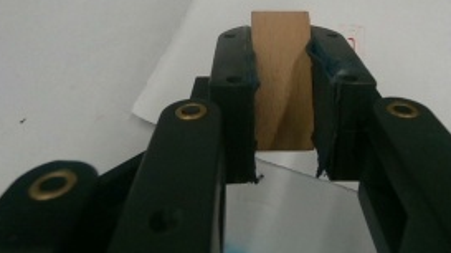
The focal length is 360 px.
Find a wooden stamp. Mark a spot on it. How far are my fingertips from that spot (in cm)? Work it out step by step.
Where the fingertips would meet: at (275, 65), depth ≈ 10.8 cm
Wooden stamp: at (283, 76), depth ≈ 10.1 cm
Forward = object depth - fingertip depth = 10.1 - 10.8 = -0.7 cm
Right of the fingertips ≈ 0.2 cm
Down from the fingertips ≈ 0.3 cm
Distance = sqrt(forward^2 + right^2 + down^2) = sqrt((-0.7)^2 + 0.2^2 + 0.3^2) = 0.8 cm
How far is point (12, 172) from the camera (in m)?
0.148
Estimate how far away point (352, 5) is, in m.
0.163
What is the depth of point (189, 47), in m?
0.161
